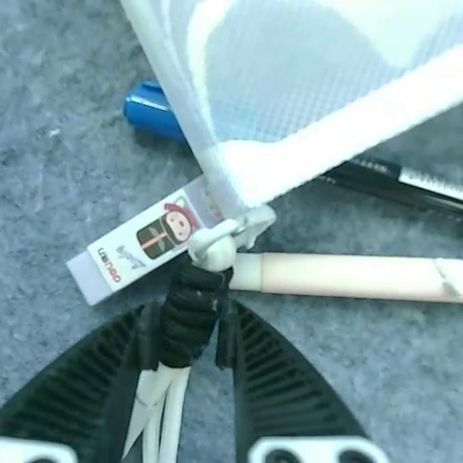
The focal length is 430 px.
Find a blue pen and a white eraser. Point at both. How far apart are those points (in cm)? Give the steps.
Blue pen: at (151, 107), depth ≈ 12.7 cm
White eraser: at (142, 252), depth ≈ 12.8 cm
Difference across the image ≈ 4.2 cm
Depth difference = 12.8 - 12.7 = 0.1 cm
Distance = sqrt(difference across the image^2 + depth difference^2) = sqrt(4.2^2 + 0.1^2) = 4.2 cm
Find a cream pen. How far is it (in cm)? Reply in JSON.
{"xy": [350, 278], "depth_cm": 12.4}
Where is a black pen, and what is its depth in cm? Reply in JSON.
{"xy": [409, 183], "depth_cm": 11.9}
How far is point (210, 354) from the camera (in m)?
0.143
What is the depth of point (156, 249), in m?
0.127
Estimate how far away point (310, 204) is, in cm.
13.3
